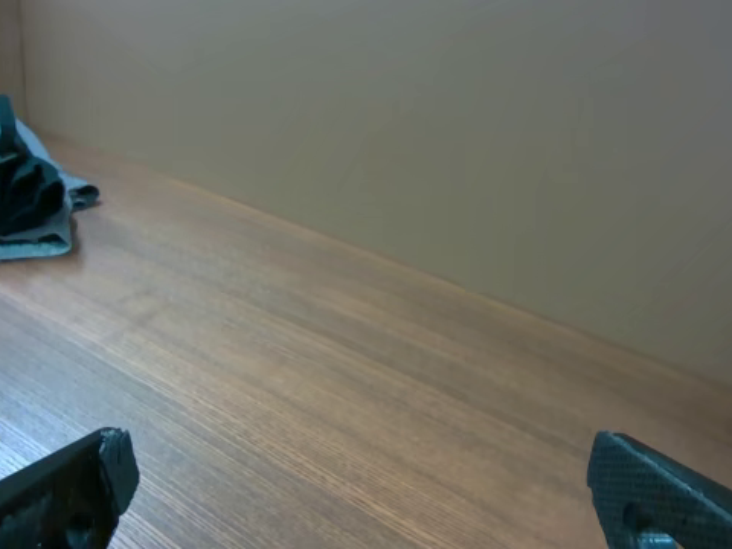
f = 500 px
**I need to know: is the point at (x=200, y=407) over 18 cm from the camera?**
yes

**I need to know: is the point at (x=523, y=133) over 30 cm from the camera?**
yes

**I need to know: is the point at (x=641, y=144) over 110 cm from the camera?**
no

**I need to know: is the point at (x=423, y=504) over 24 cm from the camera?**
yes

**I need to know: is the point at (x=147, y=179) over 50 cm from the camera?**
yes

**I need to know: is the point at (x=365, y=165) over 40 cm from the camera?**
yes

